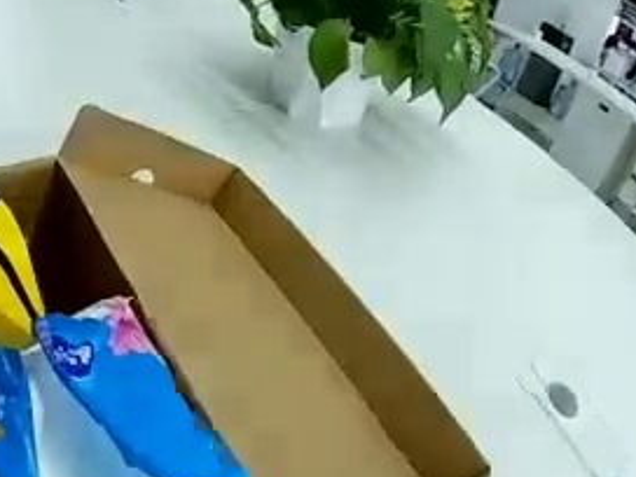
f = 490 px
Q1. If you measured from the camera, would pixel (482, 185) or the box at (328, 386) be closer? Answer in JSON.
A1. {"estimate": "box at (328, 386)"}

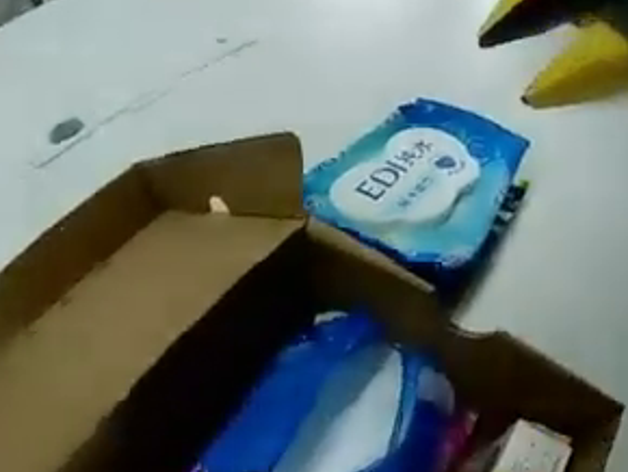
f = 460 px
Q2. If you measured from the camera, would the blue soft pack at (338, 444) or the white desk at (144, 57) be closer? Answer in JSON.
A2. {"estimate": "blue soft pack"}

